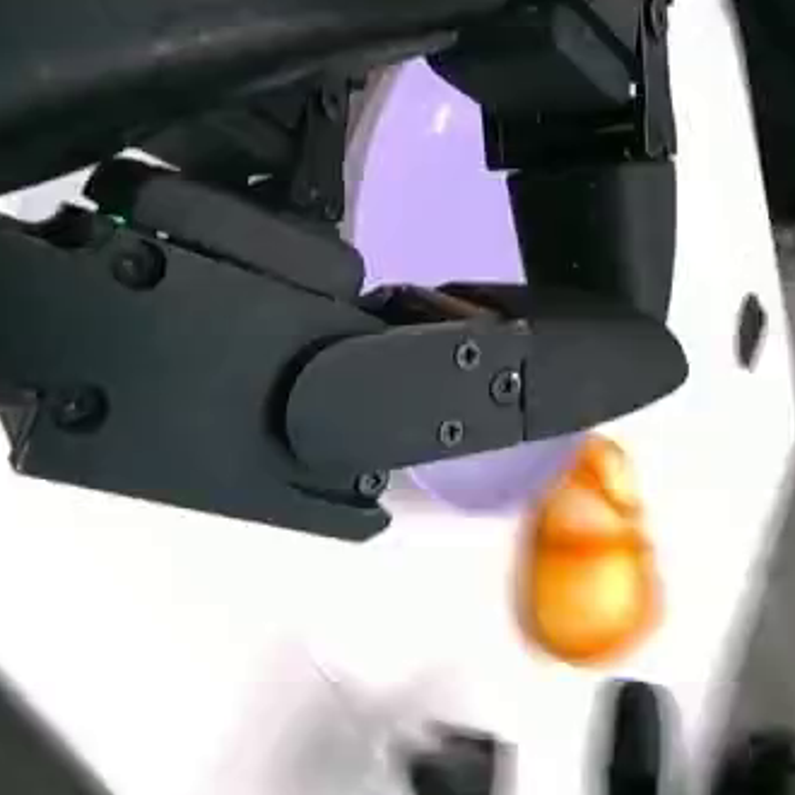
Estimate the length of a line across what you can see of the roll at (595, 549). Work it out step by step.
Physical size ~ 6.1 cm
Edge pixels: (523, 560), (649, 541)
Size in the image = sqrt((649 - 523)**2 + (560 - 541)**2) = 127 px
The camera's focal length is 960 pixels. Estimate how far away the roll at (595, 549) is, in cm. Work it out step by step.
Depth = focal length * physical size / size in the image = 960 * 6.1 / 127 = 46.1 cm
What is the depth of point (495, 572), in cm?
41.5
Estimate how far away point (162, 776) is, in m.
0.263
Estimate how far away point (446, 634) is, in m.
0.384
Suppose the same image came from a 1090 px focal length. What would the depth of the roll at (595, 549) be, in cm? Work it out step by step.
Depth = focal length * physical size / size in the image = 1090 * 6.1 / 127 = 52.4 cm
